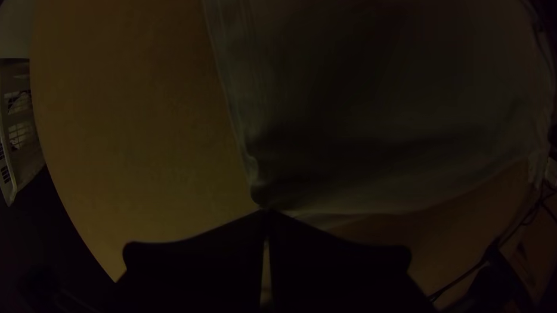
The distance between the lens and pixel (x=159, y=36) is 10.4 centimetres.
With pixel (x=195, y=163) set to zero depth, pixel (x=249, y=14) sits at -2.9 centimetres.
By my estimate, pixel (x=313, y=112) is 11.5 centimetres from the camera.
